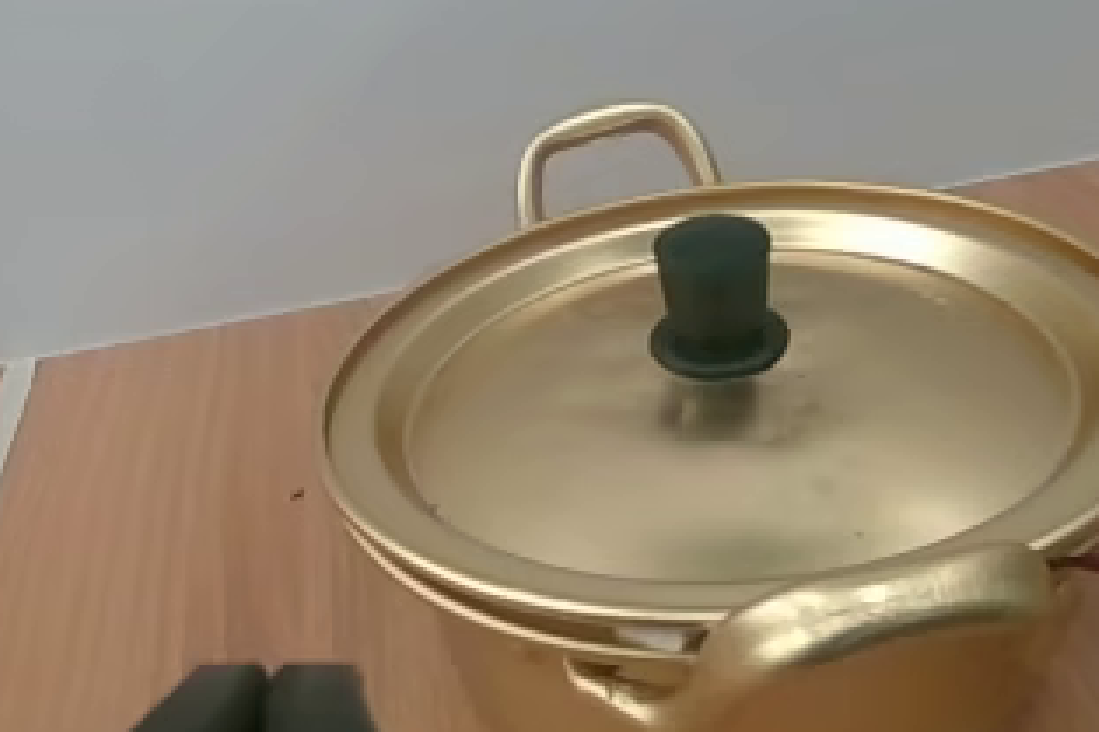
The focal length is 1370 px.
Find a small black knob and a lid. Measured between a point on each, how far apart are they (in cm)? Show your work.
Small black knob: at (719, 334), depth ≈ 27.0 cm
Lid: at (642, 418), depth ≈ 26.6 cm
Offset across the image ≈ 2.3 cm
Depth offset = 27.0 - 26.6 = 0.4 cm
Straight-line distance = sqrt(offset across the image^2 + depth offset^2) = sqrt(2.3^2 + 0.4^2) = 2.3 cm
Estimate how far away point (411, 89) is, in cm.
46.1
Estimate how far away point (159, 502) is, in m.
0.407
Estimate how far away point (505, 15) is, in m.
0.450
